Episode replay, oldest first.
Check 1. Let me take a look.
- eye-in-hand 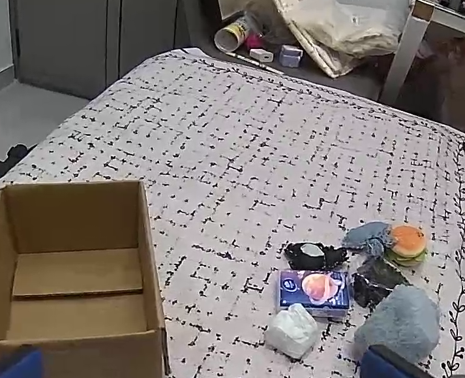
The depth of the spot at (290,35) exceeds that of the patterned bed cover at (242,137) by 35.7 cm.
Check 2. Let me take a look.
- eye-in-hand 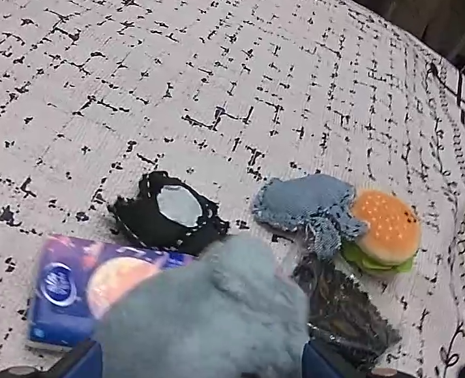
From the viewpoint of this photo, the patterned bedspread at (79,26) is 35.1 cm away.
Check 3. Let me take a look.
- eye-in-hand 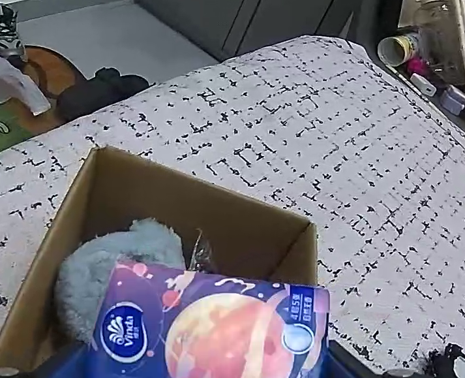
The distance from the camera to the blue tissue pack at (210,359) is 12.2 cm.
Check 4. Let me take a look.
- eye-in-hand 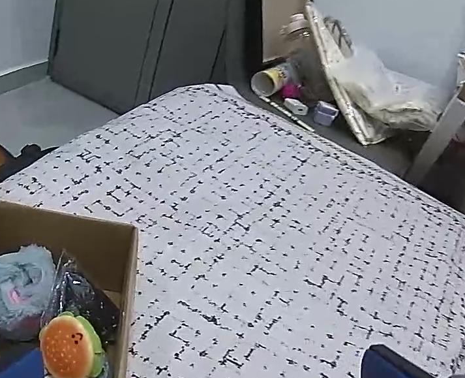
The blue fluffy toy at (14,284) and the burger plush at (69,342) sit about 8.9 cm from each other.
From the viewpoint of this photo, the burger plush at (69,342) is 35.1 cm away.
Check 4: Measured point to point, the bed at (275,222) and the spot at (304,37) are 62.1 cm apart.
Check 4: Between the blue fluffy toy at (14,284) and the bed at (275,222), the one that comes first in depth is the blue fluffy toy.
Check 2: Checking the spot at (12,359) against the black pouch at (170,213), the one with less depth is the spot at (12,359).
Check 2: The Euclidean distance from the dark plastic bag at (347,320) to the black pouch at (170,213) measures 10.7 cm.
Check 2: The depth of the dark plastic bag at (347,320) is 24.1 cm.
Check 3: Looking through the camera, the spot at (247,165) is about 49.1 cm away.
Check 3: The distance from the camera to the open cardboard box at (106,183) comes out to 31.4 cm.
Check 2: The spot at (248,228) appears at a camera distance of 28.3 cm.
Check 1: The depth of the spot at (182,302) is 49.9 cm.
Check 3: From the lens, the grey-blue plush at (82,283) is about 25.6 cm away.
